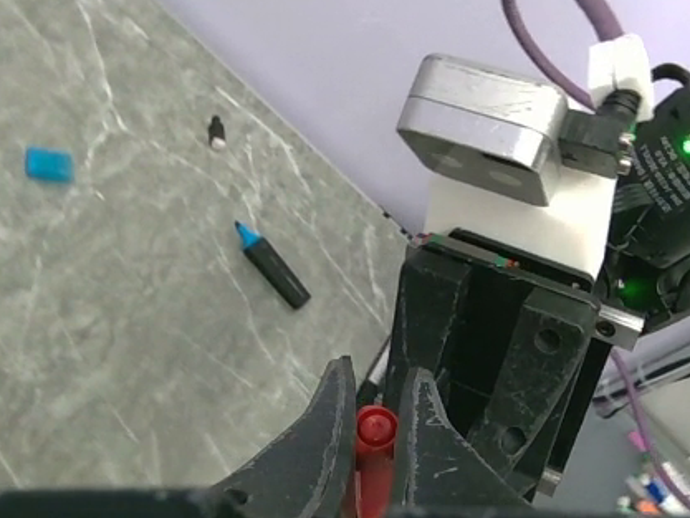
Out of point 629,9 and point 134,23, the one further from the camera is point 134,23.
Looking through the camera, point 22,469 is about 0.419 meters away.
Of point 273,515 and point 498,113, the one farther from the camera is point 498,113.
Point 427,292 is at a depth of 0.198 meters.
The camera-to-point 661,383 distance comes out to 0.759 meters.
